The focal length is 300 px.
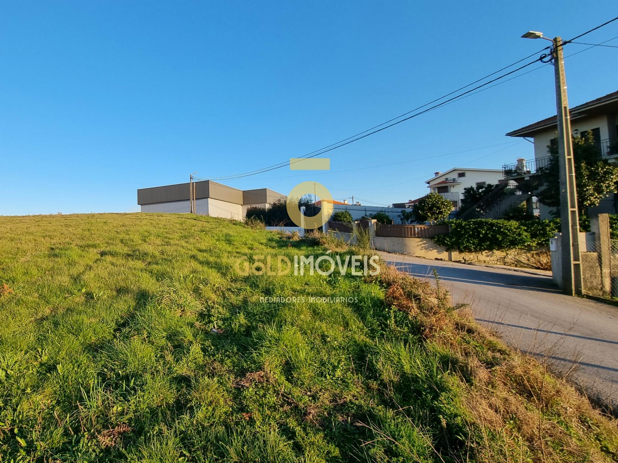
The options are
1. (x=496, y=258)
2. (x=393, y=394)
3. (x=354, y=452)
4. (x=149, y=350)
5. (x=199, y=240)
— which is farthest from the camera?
(x=496, y=258)

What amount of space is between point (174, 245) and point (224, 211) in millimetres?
33808

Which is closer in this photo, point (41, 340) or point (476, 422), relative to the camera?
point (476, 422)

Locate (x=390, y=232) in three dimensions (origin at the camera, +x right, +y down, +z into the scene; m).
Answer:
(4.64, 0.08, 16.92)

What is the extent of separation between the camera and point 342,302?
4.57m

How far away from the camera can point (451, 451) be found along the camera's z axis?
2240 millimetres

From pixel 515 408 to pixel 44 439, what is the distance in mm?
3851

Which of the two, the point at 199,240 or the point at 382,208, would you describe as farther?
the point at 382,208

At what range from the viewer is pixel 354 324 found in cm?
399

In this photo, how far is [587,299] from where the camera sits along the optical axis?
7191 millimetres

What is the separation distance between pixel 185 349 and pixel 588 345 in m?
5.52

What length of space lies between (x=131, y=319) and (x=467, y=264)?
13928mm

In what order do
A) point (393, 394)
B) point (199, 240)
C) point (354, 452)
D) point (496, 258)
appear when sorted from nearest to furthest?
point (354, 452) → point (393, 394) → point (199, 240) → point (496, 258)

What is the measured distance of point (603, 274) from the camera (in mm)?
7520

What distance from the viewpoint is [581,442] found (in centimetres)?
230

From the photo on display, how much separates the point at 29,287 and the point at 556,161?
18897mm

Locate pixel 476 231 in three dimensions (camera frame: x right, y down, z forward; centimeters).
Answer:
(819, -1, 1458)

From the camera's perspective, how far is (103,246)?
7438 millimetres

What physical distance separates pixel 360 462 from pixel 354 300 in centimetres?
254

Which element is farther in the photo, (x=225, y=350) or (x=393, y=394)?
(x=225, y=350)

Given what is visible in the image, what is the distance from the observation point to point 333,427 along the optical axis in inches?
97.8

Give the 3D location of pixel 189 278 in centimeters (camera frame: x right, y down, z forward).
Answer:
(-210, 82, 525)

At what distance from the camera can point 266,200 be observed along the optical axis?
4309 centimetres
